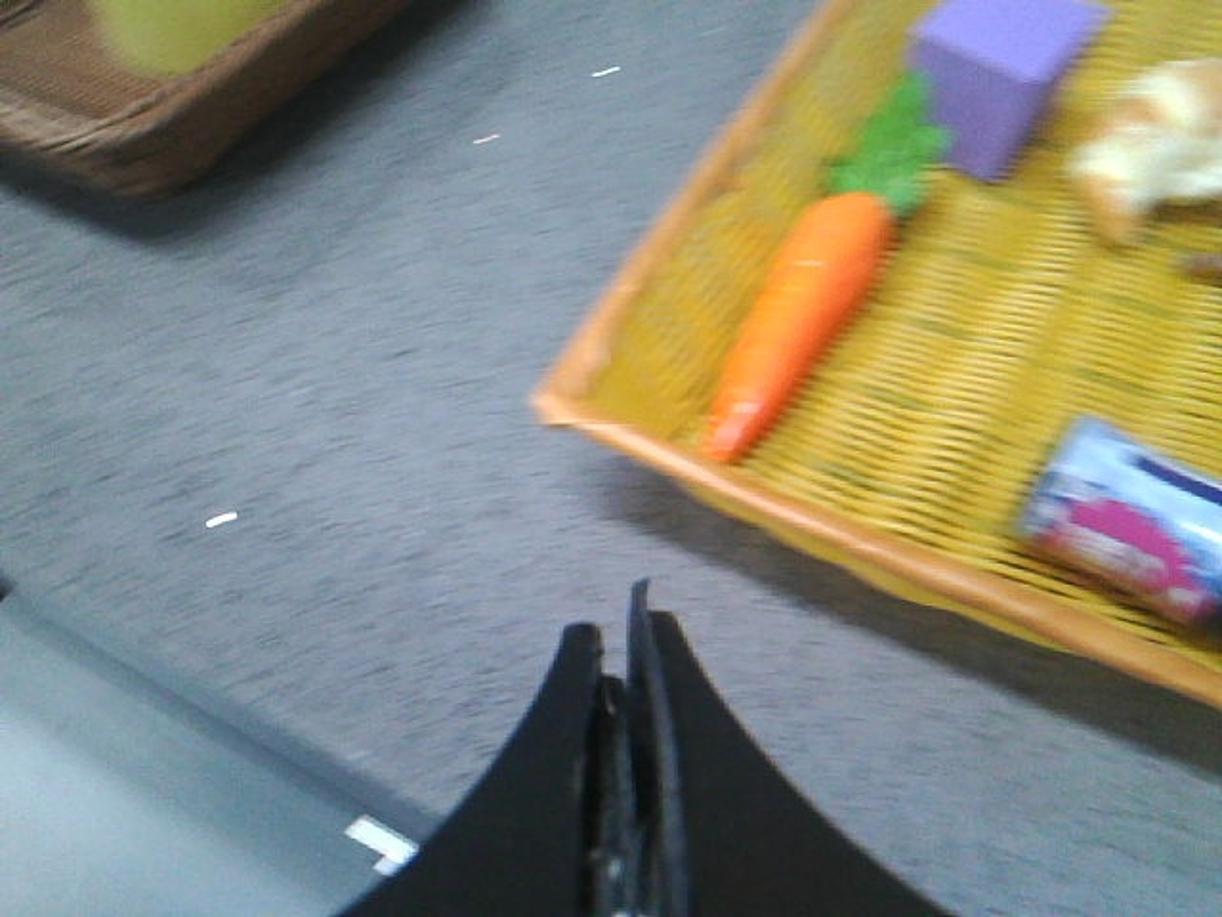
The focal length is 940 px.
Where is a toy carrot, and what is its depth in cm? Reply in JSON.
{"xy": [829, 258], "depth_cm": 38.1}
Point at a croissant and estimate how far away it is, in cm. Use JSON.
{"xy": [1152, 151], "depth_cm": 40.6}
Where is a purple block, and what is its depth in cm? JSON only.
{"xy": [995, 58], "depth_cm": 40.6}
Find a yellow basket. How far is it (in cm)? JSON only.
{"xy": [1007, 325], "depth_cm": 40.5}
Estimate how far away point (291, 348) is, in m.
0.409
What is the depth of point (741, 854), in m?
0.067
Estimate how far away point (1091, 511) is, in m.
0.301
